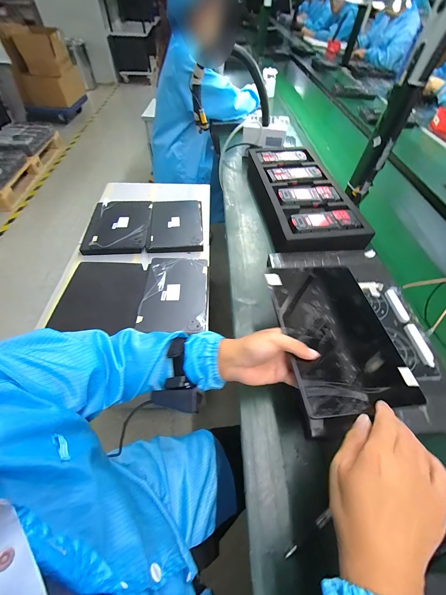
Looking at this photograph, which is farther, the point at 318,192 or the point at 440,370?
the point at 318,192

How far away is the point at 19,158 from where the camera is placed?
1.734 metres

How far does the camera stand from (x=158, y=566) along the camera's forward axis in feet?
1.055

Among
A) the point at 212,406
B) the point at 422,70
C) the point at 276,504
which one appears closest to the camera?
the point at 276,504

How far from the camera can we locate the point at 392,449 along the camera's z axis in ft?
0.798

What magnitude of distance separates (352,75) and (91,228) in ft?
7.257

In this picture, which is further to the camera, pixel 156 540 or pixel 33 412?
pixel 156 540

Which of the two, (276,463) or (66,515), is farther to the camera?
(276,463)

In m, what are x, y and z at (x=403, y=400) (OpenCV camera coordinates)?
(0.236, 0.134, 0.314)

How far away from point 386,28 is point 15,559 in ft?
9.838

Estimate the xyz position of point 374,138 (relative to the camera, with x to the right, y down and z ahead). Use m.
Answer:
(0.351, -0.368, 0.554)

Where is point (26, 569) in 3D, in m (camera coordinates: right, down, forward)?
(-0.140, 0.193, 0.170)

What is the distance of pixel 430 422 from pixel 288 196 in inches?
22.29

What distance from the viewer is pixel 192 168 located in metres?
1.159

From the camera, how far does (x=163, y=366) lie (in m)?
0.370

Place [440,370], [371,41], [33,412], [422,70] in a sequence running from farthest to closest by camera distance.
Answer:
[371,41] > [422,70] > [440,370] > [33,412]

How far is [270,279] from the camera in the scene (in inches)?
16.60

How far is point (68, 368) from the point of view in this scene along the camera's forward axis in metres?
0.298

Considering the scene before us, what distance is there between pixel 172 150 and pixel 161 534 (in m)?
1.287

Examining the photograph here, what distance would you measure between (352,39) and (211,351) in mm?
2247

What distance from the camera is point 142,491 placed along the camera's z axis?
15.90 inches

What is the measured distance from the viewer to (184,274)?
0.670 m

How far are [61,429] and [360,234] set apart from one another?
25.60 inches
